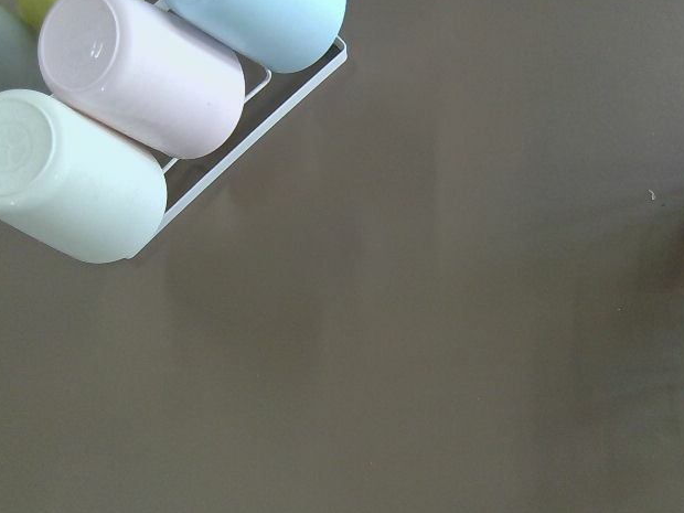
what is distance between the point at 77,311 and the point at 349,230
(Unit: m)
~0.211 meters
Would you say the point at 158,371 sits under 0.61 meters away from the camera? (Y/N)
Y
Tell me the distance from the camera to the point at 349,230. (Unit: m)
~0.381 meters
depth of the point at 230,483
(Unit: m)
~0.360 meters
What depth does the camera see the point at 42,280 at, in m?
~0.389 meters
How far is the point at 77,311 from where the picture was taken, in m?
~0.384 meters
